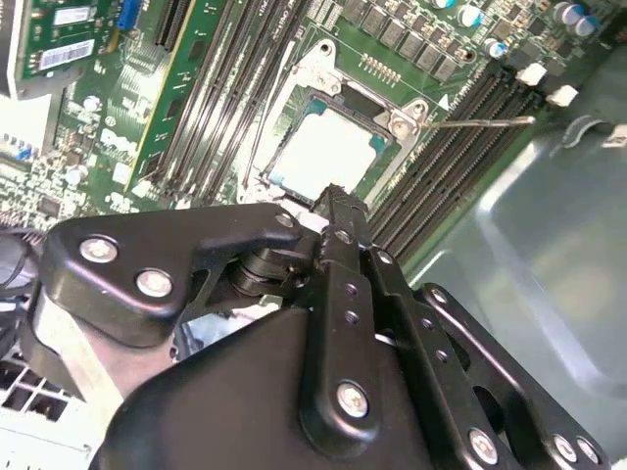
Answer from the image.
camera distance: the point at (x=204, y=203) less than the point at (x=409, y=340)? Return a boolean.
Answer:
false
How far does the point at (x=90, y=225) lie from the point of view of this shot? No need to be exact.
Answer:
Approximately 0.07 metres.
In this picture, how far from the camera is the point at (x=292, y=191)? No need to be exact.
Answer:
About 0.22 metres from the camera.
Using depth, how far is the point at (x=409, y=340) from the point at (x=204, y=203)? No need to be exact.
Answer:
0.17 metres
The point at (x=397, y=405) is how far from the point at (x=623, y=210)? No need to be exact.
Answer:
The distance is about 0.13 metres.
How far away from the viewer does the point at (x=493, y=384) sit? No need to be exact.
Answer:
Roughly 0.10 metres from the viewpoint.
